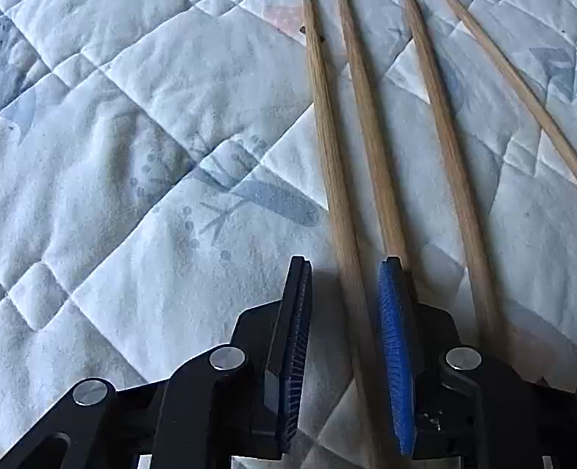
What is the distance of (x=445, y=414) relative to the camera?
0.235ft

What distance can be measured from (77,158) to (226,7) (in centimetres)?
10.8

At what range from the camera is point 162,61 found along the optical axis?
0.17 m

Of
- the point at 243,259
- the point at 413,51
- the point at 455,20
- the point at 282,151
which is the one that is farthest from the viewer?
the point at 455,20

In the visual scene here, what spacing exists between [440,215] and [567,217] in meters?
0.06

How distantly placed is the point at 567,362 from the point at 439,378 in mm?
88

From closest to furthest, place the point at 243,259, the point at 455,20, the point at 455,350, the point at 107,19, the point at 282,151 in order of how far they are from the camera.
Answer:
the point at 455,350
the point at 243,259
the point at 282,151
the point at 107,19
the point at 455,20

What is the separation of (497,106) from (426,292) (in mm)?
111

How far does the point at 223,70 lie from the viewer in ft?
0.57

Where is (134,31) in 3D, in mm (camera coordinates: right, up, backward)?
(-71, 86, -179)

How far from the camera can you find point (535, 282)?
0.15 meters

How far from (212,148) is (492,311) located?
0.11m

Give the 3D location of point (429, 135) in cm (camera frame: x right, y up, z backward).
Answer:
(5.7, 4.0, -17.5)

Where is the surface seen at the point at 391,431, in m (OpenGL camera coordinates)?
(0.026, -0.055, -0.114)

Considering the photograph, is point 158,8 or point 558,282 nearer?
point 558,282

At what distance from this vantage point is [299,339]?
0.10 meters

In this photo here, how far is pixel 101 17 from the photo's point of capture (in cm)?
18.1

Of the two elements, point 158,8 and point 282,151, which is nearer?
point 282,151

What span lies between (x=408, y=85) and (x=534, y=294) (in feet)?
0.35

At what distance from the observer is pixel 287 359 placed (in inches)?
3.29

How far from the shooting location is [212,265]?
132 millimetres

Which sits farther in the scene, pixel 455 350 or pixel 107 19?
pixel 107 19

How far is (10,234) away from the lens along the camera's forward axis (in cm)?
12.6
